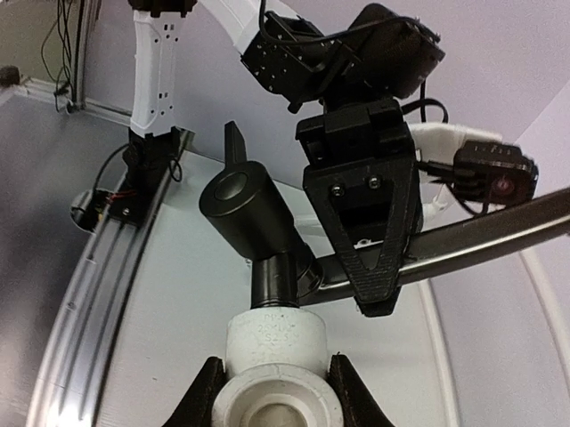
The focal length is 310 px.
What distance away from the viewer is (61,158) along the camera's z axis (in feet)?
1.71

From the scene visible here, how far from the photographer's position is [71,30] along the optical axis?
48.0 cm

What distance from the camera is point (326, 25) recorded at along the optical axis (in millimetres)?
506

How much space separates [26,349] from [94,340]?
11.2 cm

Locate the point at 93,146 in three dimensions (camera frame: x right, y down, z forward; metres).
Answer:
(-0.402, -0.148, 0.576)

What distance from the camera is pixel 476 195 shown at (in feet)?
0.54

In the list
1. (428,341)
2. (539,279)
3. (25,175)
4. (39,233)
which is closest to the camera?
(39,233)

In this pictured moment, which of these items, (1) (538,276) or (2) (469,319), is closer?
(1) (538,276)

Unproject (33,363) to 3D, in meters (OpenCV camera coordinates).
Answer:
(-0.343, 0.209, 0.298)

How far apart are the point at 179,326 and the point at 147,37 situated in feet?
1.40

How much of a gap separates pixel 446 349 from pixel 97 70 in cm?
109.5

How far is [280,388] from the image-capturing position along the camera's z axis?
0.245 feet

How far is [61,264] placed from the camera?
1.331ft

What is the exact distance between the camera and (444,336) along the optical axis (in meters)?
0.69

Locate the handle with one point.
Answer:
(500, 233)

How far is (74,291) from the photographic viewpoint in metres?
0.39

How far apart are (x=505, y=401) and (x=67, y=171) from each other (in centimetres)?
104.4

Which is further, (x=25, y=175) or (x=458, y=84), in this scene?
(x=458, y=84)

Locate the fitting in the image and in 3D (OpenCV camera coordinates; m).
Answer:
(274,357), at (-0.001, 0.043, 0.086)
